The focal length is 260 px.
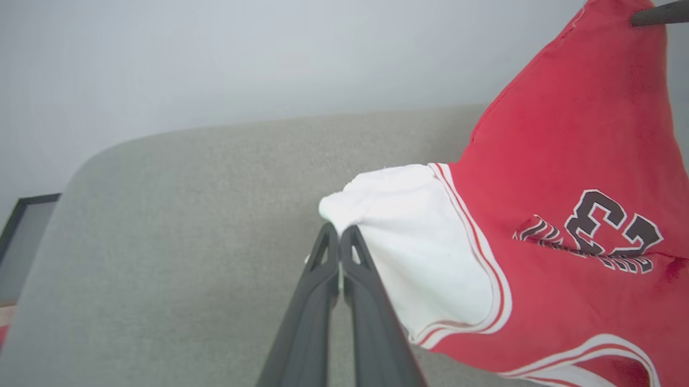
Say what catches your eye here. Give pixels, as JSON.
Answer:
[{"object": "jersey", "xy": [570, 140]}]

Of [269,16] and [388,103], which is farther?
[388,103]

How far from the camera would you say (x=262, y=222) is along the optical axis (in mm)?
279

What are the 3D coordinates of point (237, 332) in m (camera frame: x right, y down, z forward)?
(-0.090, 0.125, 0.222)

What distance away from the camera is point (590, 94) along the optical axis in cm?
24.8

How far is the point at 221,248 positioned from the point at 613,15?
17.94 inches

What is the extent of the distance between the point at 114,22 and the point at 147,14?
5.4 cm

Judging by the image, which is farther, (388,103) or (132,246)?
(388,103)

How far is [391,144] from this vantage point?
34.8cm

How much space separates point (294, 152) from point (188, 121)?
0.37 metres

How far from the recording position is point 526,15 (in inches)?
19.36

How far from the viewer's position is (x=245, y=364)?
0.21 meters

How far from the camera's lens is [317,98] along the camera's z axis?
1.896ft

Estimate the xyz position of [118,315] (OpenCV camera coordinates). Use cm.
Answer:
(-20.4, 11.8, 23.2)

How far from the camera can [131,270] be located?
25.4cm

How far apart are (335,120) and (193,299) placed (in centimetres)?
27.6

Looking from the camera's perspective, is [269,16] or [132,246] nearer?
[132,246]

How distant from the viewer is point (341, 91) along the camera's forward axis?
1.873 feet
